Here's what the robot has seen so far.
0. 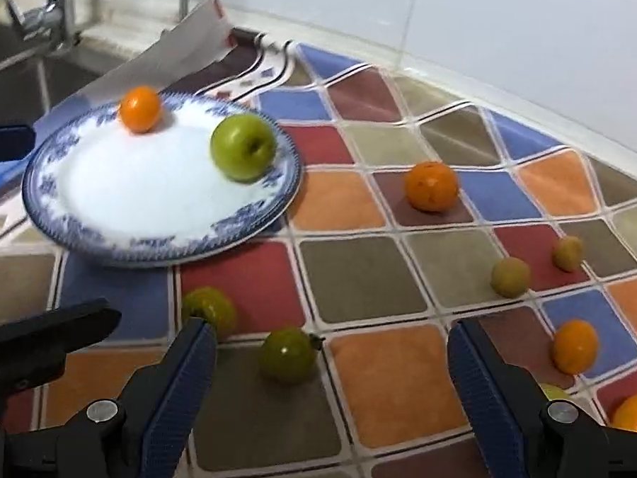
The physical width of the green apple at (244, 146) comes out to fifty millimetres.
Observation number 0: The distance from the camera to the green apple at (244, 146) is three hundred two millimetres.
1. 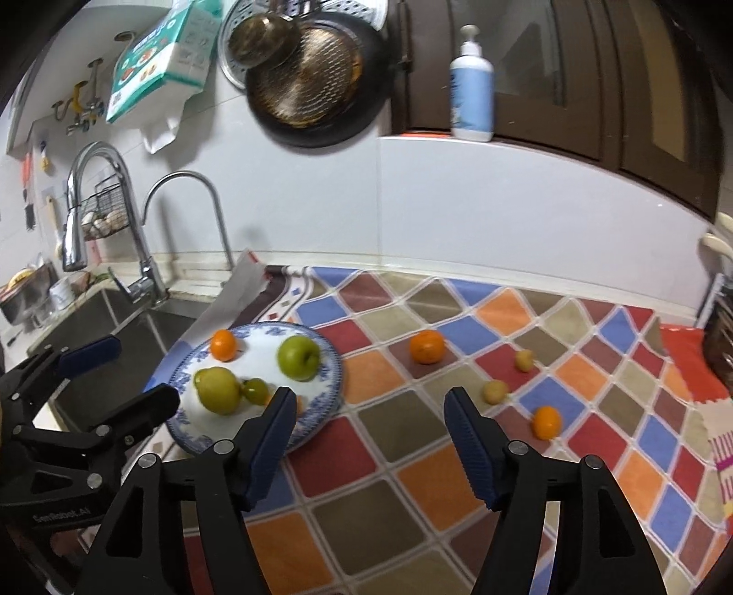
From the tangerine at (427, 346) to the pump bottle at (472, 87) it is three hundred fifty millimetres.
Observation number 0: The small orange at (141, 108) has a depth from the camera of three hundred thirty-eight millimetres.
